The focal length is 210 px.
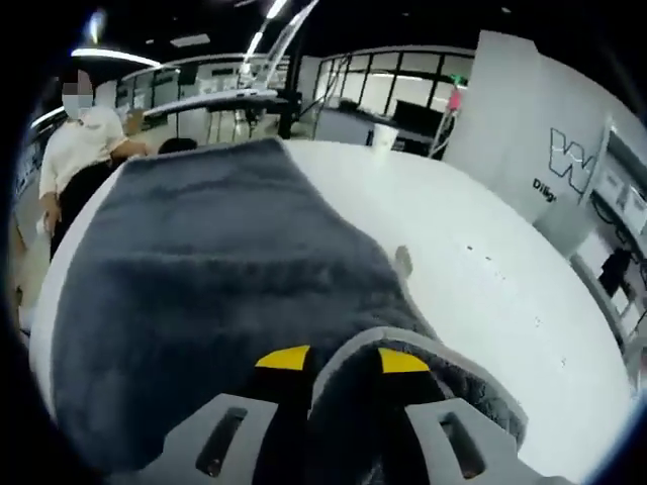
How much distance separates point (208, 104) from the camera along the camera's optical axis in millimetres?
265

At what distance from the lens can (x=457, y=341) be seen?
14.1 cm

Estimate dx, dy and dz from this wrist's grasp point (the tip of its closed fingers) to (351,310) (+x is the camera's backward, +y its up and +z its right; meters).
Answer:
(-0.018, 0.015, 0.000)

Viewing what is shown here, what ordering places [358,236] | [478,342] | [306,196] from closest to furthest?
1. [478,342]
2. [358,236]
3. [306,196]

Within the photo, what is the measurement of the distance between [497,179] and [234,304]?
2.602m

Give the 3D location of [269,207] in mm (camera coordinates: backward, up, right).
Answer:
(-224, 49, -71)

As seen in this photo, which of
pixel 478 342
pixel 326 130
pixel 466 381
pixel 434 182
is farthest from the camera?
pixel 326 130

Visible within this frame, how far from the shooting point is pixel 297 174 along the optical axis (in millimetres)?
306

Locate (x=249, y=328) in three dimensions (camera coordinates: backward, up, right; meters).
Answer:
(-0.119, -0.047, -0.052)

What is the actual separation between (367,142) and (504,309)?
2059 mm

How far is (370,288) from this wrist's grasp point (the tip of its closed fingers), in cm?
4.8

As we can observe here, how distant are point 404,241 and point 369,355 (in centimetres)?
15.3

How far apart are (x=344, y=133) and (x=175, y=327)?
2340mm

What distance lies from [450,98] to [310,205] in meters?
2.629

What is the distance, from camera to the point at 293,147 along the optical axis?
0.451m

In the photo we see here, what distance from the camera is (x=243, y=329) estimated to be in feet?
0.385

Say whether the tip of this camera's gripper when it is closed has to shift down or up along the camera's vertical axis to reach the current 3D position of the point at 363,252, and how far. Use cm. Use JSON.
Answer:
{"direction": "up", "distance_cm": 5.6}

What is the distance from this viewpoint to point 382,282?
167 millimetres

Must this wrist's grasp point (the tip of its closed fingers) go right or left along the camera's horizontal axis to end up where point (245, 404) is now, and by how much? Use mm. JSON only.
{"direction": "left", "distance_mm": 41}

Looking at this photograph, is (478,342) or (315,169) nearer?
(478,342)

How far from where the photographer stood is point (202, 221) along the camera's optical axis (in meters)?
0.184

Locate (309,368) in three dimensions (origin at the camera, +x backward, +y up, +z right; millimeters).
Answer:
(-89, -54, -11)

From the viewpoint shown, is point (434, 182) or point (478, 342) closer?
point (478, 342)

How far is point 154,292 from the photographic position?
0.372ft

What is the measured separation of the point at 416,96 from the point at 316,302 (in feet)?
13.919

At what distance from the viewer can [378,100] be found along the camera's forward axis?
370.0cm

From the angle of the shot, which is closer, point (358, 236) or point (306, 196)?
point (358, 236)
